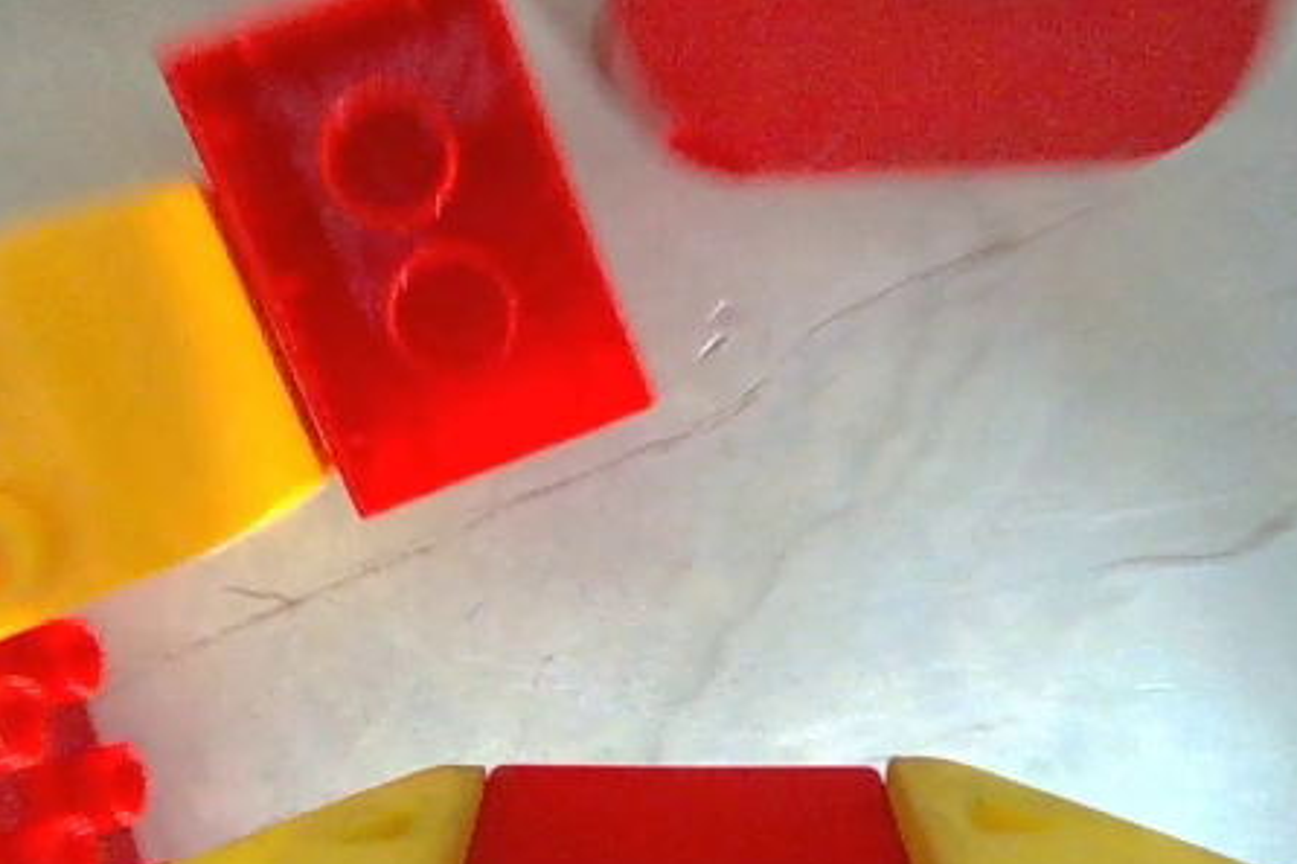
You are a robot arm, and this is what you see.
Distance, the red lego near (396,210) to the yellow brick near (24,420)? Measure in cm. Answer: ~3.7 cm
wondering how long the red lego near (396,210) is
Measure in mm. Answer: ~46 mm
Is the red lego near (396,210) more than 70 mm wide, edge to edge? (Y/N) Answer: N
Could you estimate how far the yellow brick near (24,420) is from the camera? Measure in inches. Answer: ~3.6 in
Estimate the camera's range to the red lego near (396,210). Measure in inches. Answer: ~4.3 in
